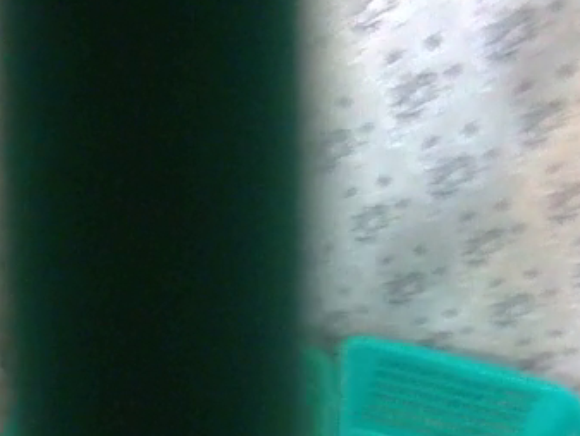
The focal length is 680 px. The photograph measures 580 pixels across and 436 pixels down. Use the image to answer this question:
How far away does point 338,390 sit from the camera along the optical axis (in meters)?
0.702

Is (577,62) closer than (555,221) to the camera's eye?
Yes

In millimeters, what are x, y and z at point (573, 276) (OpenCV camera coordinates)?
(282, 60, 704)

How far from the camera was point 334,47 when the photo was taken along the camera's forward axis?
1.943ft

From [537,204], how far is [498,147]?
7.3 cm

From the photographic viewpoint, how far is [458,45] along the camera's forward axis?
1.948 feet

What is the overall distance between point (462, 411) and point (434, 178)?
0.855 ft

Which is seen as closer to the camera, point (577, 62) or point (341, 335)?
point (577, 62)

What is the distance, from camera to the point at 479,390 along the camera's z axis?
28.31 inches

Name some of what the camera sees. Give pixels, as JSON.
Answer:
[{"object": "blurred dark green strand", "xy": [150, 295]}]

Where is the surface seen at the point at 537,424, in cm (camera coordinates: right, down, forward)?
(26.1, 21.9, 72.2)

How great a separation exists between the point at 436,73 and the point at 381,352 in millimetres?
282

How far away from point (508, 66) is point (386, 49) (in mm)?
103

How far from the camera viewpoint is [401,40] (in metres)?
0.591

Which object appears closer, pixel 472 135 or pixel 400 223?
pixel 472 135

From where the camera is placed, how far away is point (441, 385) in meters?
0.720

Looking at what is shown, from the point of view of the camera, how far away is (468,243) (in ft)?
2.248

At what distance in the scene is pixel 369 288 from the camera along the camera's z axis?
0.710 meters
